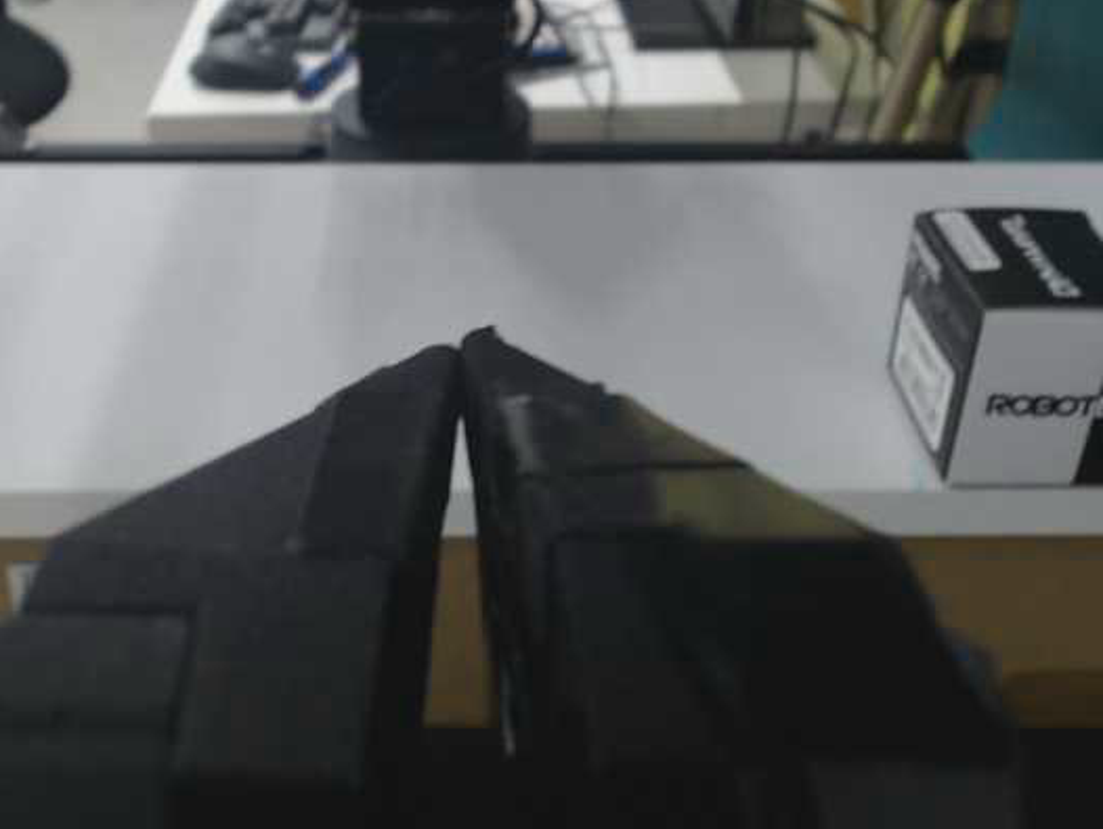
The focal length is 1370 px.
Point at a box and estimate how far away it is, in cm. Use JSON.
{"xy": [1003, 345], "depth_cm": 34.6}
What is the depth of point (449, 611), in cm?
40.3
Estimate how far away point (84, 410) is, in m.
0.406
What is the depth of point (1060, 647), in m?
0.419
